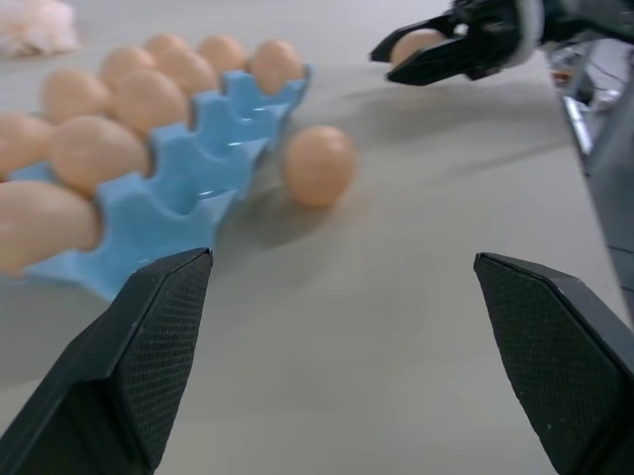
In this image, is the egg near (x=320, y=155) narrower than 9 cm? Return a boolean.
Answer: true
